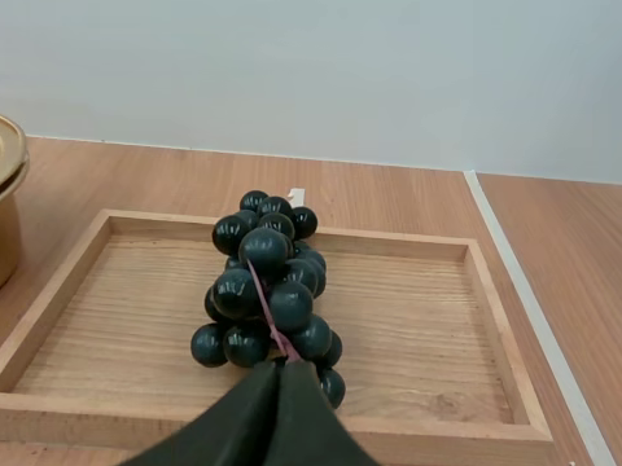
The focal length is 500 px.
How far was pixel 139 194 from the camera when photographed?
41.5 cm

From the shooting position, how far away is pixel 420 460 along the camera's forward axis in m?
0.228

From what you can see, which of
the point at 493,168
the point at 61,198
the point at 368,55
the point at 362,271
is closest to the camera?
the point at 362,271

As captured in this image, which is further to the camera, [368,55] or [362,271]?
[368,55]

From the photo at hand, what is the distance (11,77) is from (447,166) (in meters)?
0.404

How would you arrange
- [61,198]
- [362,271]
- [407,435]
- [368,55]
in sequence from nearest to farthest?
[407,435] < [362,271] < [61,198] < [368,55]

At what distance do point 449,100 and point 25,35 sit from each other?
14.40 inches

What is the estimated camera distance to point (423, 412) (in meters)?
0.246

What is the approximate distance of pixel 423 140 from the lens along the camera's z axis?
47.3 centimetres

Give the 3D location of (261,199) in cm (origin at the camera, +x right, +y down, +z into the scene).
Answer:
(-3.0, -2.0, 31.0)

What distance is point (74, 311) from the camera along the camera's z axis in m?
0.290

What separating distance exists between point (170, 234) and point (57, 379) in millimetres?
126

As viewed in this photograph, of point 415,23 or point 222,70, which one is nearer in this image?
point 415,23

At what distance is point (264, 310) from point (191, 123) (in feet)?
1.036

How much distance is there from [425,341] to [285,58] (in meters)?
0.274

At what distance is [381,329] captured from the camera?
0.959 feet

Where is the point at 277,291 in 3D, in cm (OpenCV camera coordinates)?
(-1.3, 2.4, 20.6)

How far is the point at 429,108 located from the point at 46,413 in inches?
14.82

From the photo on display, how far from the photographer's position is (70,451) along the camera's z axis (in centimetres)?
22.9

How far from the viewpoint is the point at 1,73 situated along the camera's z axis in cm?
45.5

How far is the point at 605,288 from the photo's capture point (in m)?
0.349

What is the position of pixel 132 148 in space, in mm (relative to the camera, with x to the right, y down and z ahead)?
(-166, -79, 483)

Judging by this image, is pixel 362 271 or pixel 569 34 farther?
pixel 569 34
